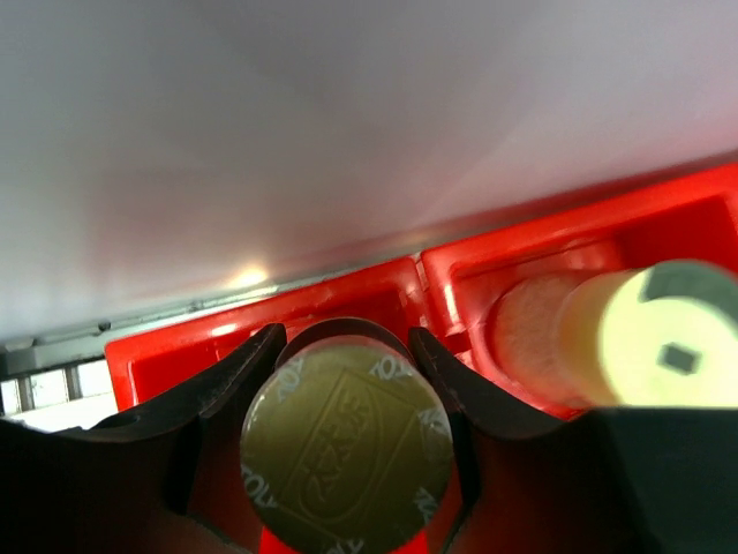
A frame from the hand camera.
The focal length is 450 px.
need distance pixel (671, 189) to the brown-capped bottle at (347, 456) Approximately 154 mm.
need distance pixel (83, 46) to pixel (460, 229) Approximately 145 mm.
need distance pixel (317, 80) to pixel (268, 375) Approximately 77 mm.
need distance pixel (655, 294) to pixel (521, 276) Approximately 104 mm.
